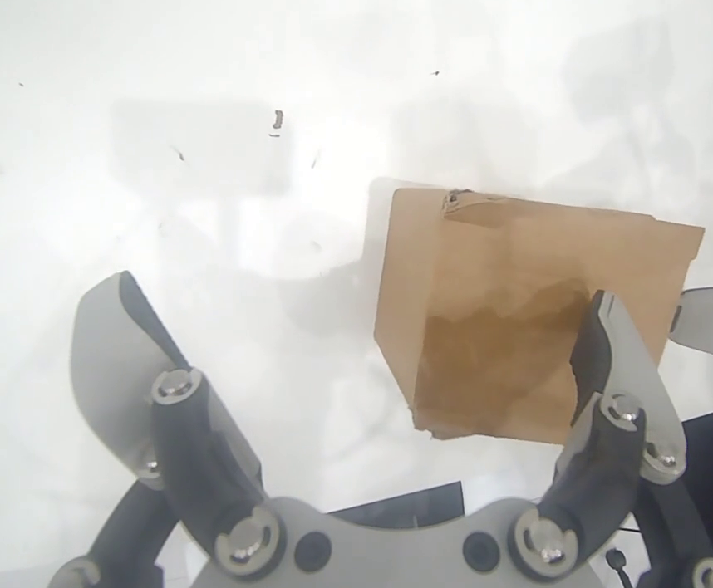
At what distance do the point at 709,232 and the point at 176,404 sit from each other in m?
0.302

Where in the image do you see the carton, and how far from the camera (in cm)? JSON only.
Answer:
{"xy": [518, 301], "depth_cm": 12.5}

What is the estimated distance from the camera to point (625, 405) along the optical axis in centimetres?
7.6

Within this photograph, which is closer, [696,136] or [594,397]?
[594,397]

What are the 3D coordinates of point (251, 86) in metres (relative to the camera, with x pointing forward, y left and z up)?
(0.174, 0.046, 0.090)

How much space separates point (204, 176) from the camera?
0.181 m

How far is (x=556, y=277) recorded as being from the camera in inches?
4.72

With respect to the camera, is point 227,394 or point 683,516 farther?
point 227,394

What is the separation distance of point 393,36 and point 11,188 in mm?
177

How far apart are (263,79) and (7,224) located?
12.5 cm

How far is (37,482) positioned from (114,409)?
0.181 metres

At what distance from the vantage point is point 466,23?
177 millimetres

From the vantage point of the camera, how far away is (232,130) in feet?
0.582

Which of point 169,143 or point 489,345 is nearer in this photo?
point 489,345

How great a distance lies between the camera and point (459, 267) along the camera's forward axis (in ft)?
0.410

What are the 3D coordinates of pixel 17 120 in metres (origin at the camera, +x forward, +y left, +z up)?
(0.166, 0.139, 0.071)

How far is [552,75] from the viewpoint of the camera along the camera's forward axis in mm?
187

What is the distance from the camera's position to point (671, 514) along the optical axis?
6.9 cm
